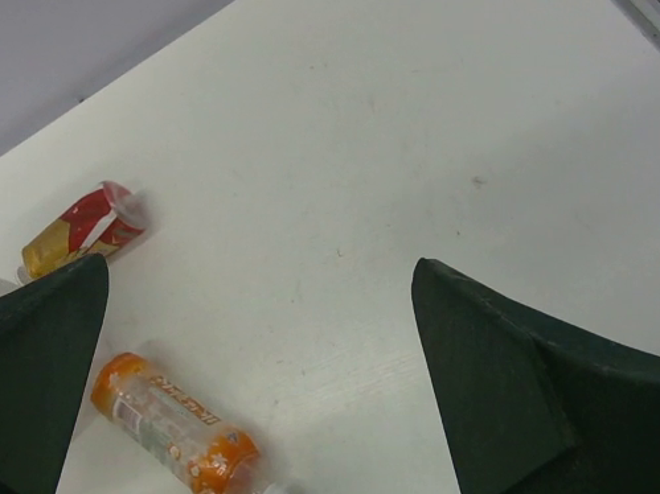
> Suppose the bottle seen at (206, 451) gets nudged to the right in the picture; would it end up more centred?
Yes.
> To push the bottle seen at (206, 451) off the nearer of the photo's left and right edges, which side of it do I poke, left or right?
Right.
